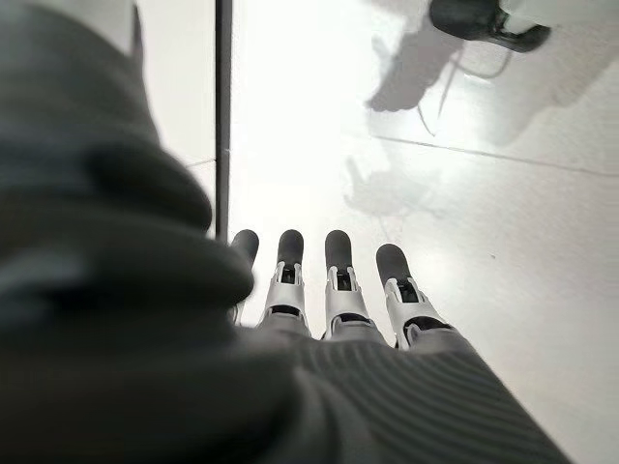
Question: Which would the camera see as farther away: point (332, 200) or point (527, 55)?
Answer: point (332, 200)

Question: Measure point (606, 327) to point (337, 193), straight line. Answer in centimeters. Digits only.
Answer: 60.1

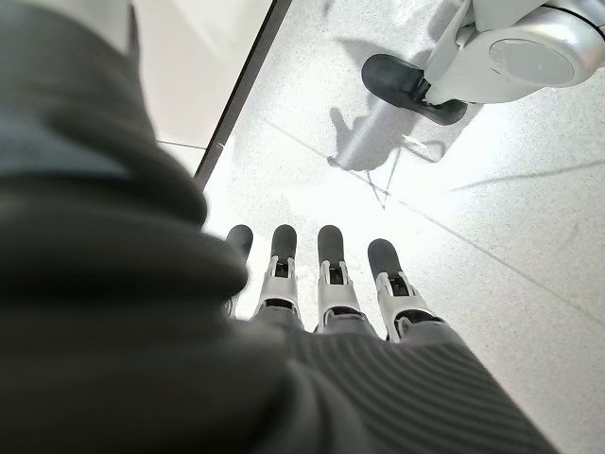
Question: Measure point (318, 71) to point (440, 153), straight line. Answer in centimeters. Digits only.
Answer: 25.9

